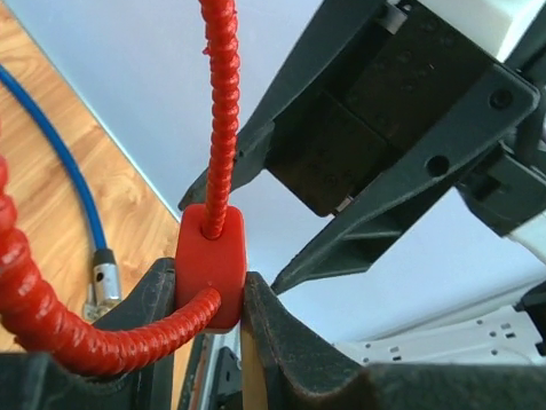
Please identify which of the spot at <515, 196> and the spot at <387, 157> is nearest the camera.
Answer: The spot at <387, 157>
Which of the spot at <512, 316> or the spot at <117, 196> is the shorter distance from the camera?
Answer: The spot at <512, 316>
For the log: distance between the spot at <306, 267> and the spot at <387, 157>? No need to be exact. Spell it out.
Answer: Seven centimetres
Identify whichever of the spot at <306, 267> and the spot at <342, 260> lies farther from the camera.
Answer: The spot at <342, 260>
